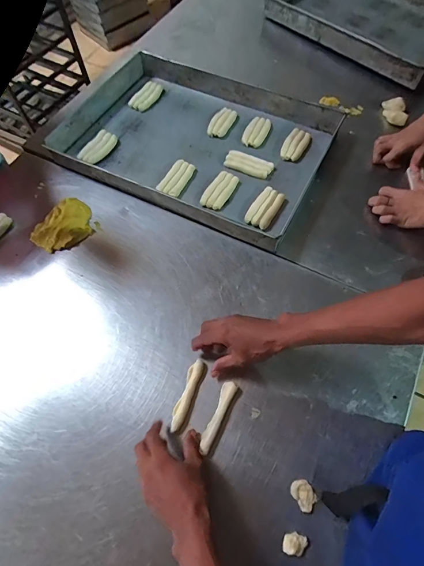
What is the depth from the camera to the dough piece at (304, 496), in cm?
49.8
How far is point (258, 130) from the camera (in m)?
0.841
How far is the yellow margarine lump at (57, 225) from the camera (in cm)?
72.6
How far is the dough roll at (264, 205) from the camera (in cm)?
72.5
